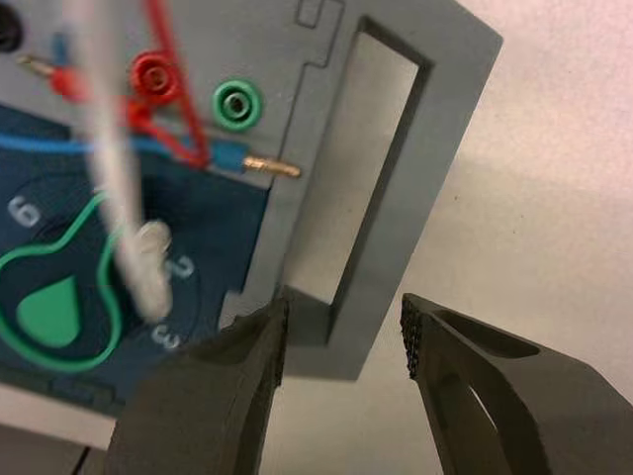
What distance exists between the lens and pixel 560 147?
0.628ft

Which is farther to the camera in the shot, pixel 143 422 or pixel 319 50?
pixel 319 50

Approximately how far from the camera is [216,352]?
9.2 cm

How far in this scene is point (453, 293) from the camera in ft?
0.734

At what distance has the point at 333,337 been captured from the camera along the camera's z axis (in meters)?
0.141

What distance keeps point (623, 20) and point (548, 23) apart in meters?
0.030

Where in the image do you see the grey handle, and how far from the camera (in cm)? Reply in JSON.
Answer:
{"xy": [398, 199], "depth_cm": 12.3}

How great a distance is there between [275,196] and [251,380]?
2.20 inches

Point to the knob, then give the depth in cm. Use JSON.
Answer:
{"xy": [52, 298], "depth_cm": 12.1}

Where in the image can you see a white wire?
(127, 199)

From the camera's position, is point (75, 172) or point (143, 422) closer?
point (143, 422)

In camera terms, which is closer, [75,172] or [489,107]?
[75,172]

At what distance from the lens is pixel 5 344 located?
6.09 inches

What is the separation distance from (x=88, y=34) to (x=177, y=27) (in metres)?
0.024

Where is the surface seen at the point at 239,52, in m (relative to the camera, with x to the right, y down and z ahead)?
(-0.020, -0.048, 0.110)

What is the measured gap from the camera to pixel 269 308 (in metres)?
0.124

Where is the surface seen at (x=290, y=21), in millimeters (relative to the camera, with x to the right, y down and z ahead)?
(-7, -55, 106)

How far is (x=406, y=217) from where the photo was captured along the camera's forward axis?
12.5cm

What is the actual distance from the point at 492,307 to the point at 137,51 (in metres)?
0.201

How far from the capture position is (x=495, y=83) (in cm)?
18.4
